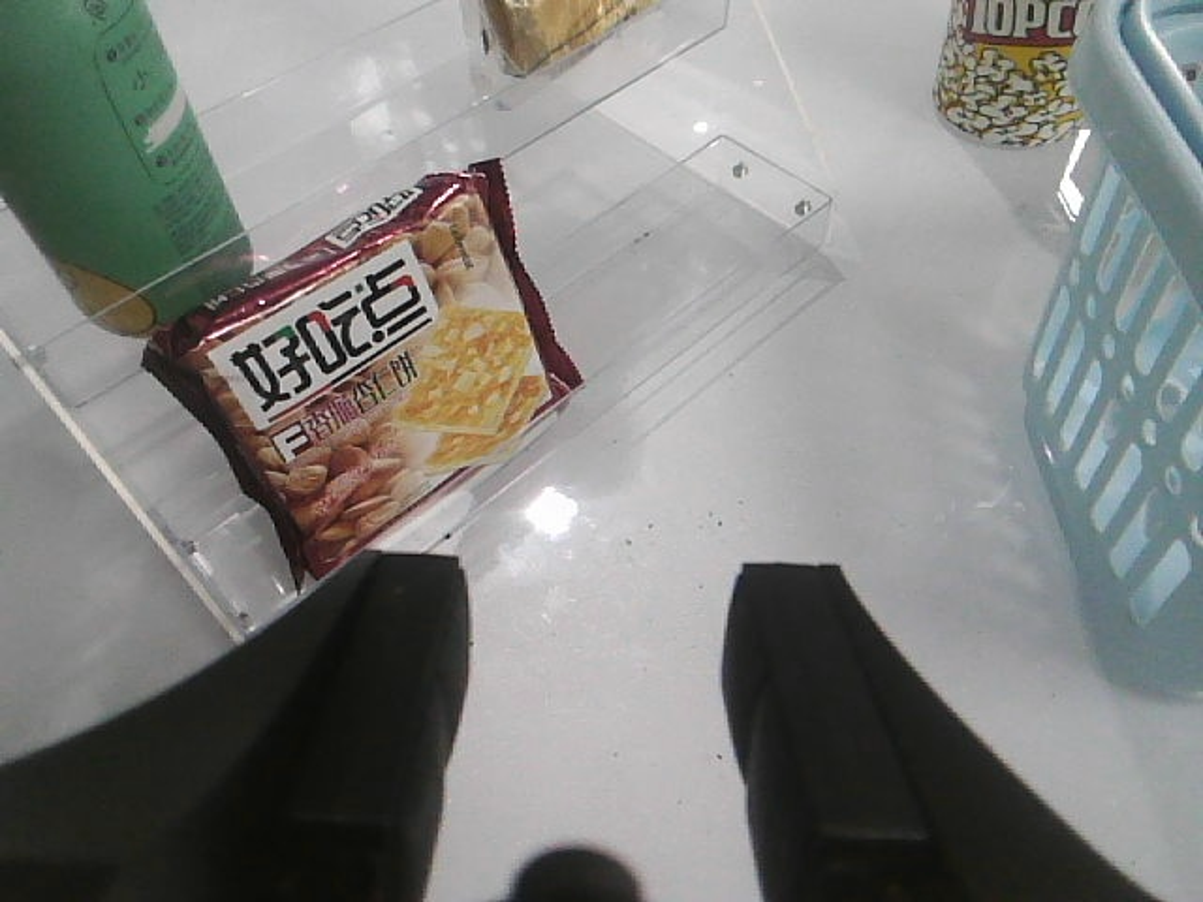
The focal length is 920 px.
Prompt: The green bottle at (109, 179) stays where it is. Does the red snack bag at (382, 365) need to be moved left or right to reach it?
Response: left

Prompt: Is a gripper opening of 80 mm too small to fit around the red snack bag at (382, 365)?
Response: yes

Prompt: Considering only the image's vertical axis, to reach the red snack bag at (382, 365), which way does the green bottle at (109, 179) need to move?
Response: down

